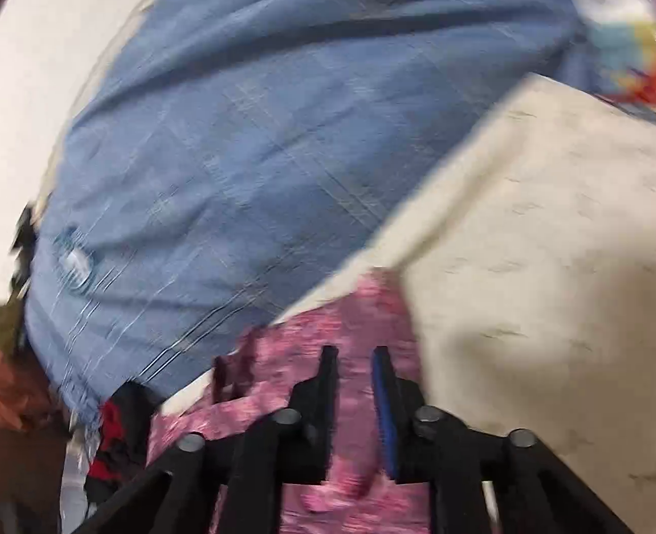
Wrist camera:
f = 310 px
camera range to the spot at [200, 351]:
0.390 m
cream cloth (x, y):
[571, 280]
